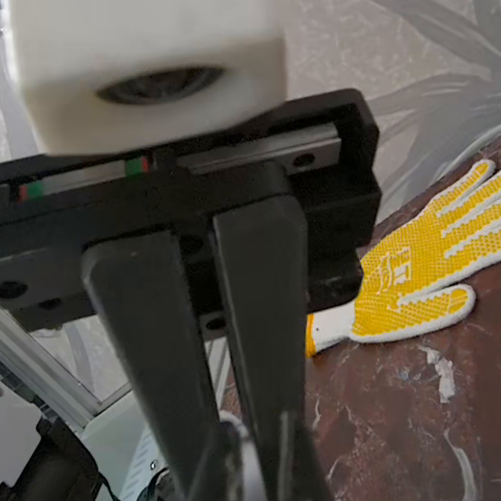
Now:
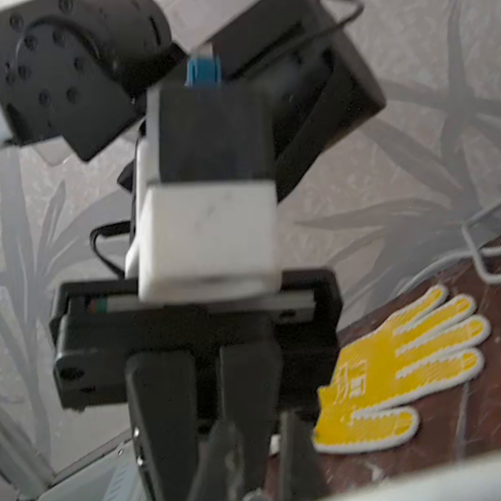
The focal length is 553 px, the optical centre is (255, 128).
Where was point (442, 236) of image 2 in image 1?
[483, 112]
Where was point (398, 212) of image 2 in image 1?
[431, 92]
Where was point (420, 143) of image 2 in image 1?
[451, 9]
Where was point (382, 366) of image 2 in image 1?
[427, 249]
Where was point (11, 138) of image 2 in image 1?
moved
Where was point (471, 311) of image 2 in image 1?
out of view
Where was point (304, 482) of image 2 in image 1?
on the gripper
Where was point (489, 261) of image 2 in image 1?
out of view
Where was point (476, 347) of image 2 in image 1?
out of view
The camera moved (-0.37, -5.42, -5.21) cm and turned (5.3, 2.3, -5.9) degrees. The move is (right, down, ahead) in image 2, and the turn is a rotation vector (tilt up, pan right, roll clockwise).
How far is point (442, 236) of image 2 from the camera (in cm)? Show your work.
Match in image 1: (483, 112)
Lens distortion: small, but non-square pixels can throw off triangulation
Depth ≈ 62.8 cm
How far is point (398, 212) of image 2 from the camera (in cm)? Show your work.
Match in image 1: (431, 92)
Lens distortion: small, but non-square pixels can throw off triangulation
Depth ≈ 63.1 cm
